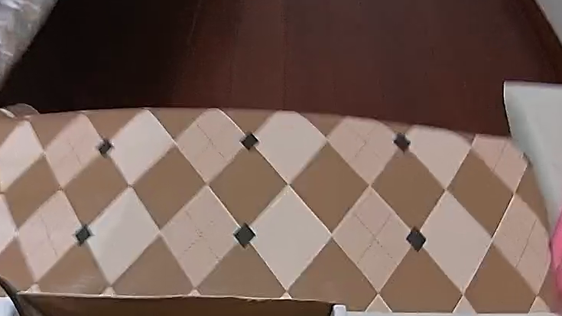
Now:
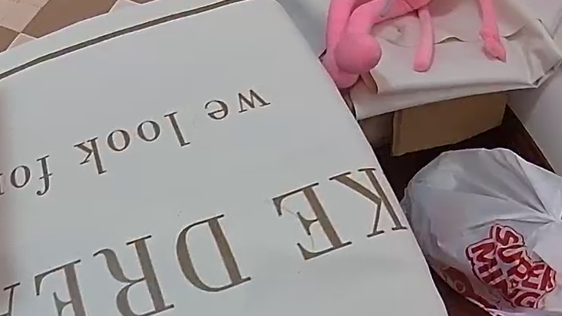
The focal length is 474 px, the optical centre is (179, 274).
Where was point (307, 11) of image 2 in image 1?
[544, 200]
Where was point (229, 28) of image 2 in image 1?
out of view
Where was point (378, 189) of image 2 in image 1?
out of view
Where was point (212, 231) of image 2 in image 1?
out of view
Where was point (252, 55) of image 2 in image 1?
out of view
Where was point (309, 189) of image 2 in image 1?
out of view
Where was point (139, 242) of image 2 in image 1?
out of view
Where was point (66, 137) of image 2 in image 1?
out of view
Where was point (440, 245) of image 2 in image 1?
out of view
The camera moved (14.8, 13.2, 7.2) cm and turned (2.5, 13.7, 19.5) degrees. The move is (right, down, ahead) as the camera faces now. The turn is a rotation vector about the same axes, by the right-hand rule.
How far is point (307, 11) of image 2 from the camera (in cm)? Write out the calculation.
Match in image 1: (544, 200)
Lens distortion: too large to triangulate
Depth by eye ≈ 58.2 cm
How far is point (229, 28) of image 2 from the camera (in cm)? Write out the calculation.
Match in image 1: out of view, so can't triangulate
Depth by eye ≈ 21.1 cm
